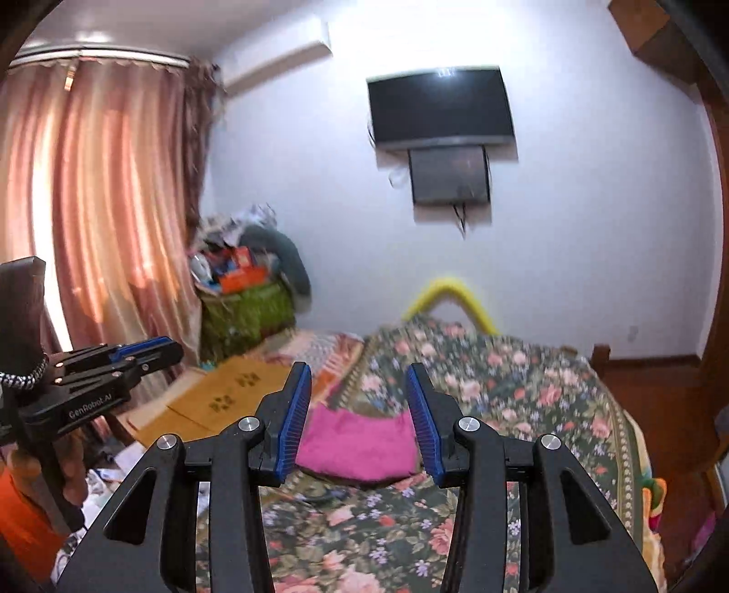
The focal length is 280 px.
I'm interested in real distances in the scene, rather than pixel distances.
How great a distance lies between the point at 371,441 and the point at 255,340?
46.92 inches

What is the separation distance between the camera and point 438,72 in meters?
1.050

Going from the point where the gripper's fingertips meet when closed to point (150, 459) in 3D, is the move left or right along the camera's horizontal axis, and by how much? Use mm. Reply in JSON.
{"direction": "left", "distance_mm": 61}

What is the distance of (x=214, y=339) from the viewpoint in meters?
1.650

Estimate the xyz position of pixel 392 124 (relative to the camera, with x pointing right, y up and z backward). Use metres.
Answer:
(0.189, 0.921, -1.243)

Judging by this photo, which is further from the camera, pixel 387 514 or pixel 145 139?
pixel 145 139

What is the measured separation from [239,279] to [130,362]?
4.553 ft

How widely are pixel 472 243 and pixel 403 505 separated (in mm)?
1320

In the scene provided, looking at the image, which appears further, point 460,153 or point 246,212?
point 246,212

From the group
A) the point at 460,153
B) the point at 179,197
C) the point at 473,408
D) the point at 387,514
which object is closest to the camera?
the point at 387,514

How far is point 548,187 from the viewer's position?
1.107 meters

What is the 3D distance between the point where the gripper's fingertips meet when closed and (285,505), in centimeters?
45.5

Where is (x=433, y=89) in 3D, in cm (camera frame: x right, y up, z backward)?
(39.3, 108.8, -109.7)

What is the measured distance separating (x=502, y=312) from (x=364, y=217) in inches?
37.35

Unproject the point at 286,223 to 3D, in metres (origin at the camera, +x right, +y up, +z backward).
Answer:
(-0.450, 0.512, -1.750)

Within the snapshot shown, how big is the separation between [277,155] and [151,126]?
95.8 cm

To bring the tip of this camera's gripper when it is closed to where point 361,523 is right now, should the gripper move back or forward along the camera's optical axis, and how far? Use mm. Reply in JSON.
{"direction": "forward", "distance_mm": 188}

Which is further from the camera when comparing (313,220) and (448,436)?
(313,220)

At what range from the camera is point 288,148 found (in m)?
1.574

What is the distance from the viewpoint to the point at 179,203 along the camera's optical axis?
1567mm

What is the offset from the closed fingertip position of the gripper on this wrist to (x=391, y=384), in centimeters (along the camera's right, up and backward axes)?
(9.1, -17.8, -58.7)

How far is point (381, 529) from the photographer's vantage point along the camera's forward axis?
0.997ft

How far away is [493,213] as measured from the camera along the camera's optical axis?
4.186 ft

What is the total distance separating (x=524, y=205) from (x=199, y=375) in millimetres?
1792

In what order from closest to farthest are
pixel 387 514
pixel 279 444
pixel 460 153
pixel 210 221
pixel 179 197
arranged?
pixel 279 444
pixel 387 514
pixel 460 153
pixel 179 197
pixel 210 221

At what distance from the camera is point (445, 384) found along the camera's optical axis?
650mm

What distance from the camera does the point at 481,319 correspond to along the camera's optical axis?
1.454 meters
